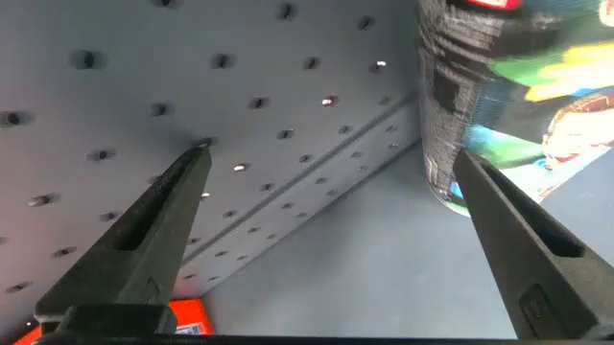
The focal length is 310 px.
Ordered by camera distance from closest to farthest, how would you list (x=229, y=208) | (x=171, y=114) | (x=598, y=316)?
(x=598, y=316)
(x=171, y=114)
(x=229, y=208)

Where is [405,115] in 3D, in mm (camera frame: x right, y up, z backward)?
(55, 35, -175)

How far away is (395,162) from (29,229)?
18.7 centimetres

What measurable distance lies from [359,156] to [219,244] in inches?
3.74

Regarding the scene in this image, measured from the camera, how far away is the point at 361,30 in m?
0.112

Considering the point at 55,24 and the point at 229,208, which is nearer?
the point at 55,24

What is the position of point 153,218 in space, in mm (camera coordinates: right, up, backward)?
(-43, -11, -89)

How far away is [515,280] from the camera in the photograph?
0.286ft

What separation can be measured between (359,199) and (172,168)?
0.132 m

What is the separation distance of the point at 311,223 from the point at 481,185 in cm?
12.5

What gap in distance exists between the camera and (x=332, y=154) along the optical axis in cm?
16.8

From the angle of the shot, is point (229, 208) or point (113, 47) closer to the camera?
point (113, 47)

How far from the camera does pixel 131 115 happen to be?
0.092 metres

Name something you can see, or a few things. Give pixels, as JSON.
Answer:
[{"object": "back can", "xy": [507, 96]}]

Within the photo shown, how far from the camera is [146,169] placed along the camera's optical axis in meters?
0.110

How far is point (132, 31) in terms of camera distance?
0.075 meters

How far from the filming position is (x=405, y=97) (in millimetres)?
160

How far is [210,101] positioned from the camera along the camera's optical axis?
0.103 meters
